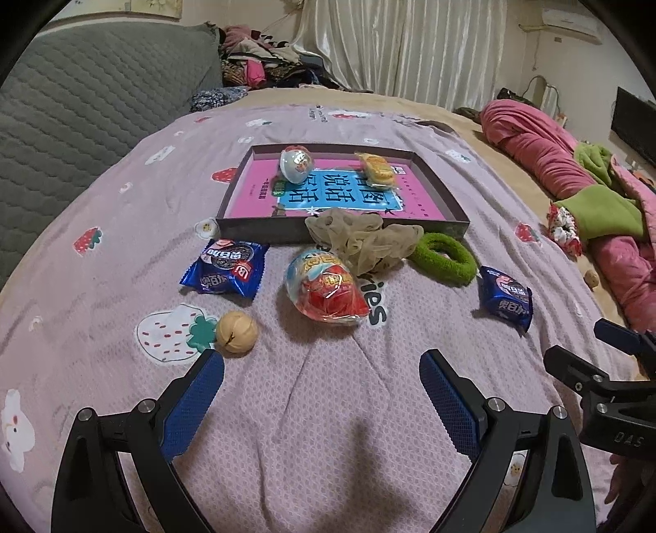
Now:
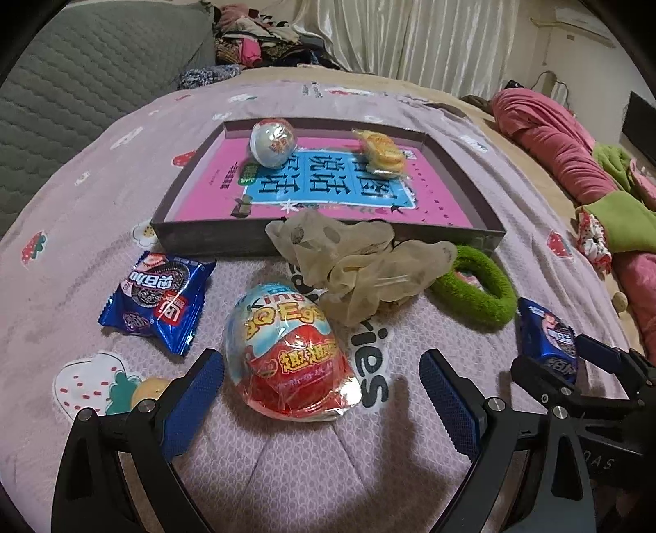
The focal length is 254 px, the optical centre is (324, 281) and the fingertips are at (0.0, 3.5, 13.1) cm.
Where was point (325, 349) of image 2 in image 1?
[347, 277]
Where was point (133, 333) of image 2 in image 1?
[207, 292]
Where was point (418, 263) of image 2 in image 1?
[397, 235]
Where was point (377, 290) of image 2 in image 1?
[374, 251]
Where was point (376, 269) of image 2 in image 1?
[373, 240]
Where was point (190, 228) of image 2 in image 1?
[246, 223]
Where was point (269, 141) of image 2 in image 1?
[295, 164]
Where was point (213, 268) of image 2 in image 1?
[267, 248]
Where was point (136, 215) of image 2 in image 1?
[194, 216]
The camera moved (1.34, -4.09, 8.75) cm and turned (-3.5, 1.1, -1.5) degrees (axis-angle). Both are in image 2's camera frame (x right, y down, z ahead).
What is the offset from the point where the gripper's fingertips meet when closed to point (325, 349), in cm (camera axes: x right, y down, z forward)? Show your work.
Same point in image 1: (347, 277)
Lens distortion: small
Corrected for the turn = (347, 277) rotated by (3.5, -1.1, 1.5) degrees = (342, 262)
Shift in y = 262 − 349 = -87 px
Pixels from centre = 262 − 281 = -19 px
Depth = (focal length × move down − pixels from centre × move ahead) / shift = (254 × (-4.09) − (-19) × 8.75) / (-87) = (-1038.86 − (-166.25)) / (-87) = -872.61 / (-87) = 10.0 cm
Right of the camera = (x − centre x) × depth / focal length = (325 − 324) × 10.0 / 254 = 0.0 cm
Down from the camera = (y − centre y) × depth / focal length = (349 − 281) × 10.0 / 254 = 2.7 cm
From the fingertips = (right, down, depth) − fingertips = (0.0, 2.7, 10.0) − (0.0, 3.5, 13.1) = (0.0, -0.8, -3.1) cm
Between the fingers? maybe
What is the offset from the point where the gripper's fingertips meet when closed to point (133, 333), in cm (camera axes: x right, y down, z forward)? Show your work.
Same point in image 1: (207, 292)
Lens distortion: too large to triangulate
Depth by eye ≈ 13.0 cm
Right of the camera ≈ -12.6 cm
Down from the camera ≈ 3.5 cm
From the fingertips = (right, down, depth) − fingertips = (-12.6, 3.5, 13.0) − (0.0, 3.5, 13.1) = (-12.6, 0.0, -0.1) cm
Between the fingers? no
